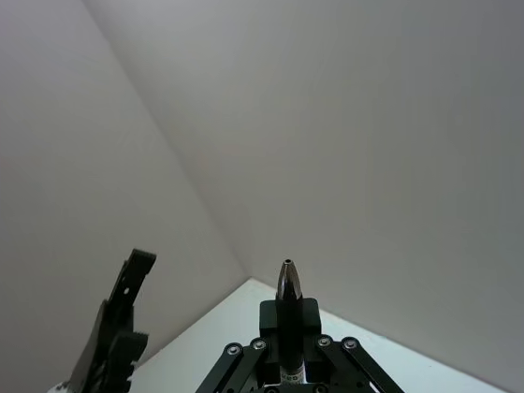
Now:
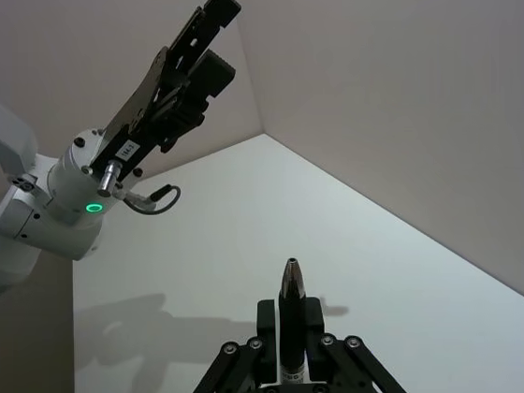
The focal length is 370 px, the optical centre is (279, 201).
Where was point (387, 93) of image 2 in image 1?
[332, 235]
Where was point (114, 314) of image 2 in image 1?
out of view
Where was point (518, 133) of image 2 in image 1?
[445, 256]
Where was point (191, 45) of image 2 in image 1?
[125, 293]
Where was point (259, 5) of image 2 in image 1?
[209, 178]
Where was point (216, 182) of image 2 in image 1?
[213, 346]
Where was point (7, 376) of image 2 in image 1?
out of view
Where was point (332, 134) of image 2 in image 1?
[304, 272]
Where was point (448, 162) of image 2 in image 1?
[405, 286]
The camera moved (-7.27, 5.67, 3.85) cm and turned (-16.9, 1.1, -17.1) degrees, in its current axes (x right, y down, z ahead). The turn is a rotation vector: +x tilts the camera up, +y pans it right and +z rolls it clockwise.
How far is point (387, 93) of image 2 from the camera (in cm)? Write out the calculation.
Match in image 1: (332, 235)
Lens distortion: small
Corrected for the turn = (332, 235) rotated by (16.9, -1.1, 17.1) degrees = (329, 140)
Disparity in x = 329 − 387 = -58 px
Pixels from centre = 329 − 279 = 50 px
Depth = (focal length × move right − pixels from centre × move ahead) / disparity = (370 × (-7.27) − 50 × 3.85) / (-58) = (-2689.9 − 192.5) / (-58) = -2882.4 / (-58) = 49.7 cm
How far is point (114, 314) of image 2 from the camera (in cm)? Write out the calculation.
Match in image 1: out of view, so can't triangulate
Depth ≈ 53.9 cm
